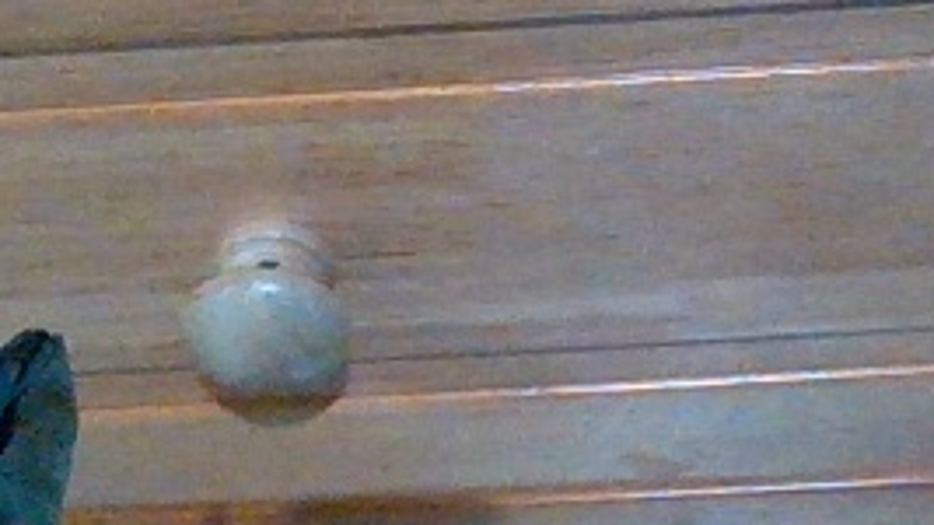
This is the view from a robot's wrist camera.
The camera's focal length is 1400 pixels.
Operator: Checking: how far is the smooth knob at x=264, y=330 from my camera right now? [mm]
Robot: about 197mm
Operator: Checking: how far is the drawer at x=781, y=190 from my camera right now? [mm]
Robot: about 200mm
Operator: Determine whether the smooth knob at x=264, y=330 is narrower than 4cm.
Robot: yes
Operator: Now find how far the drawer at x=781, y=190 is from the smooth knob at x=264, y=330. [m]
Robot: about 0.076m
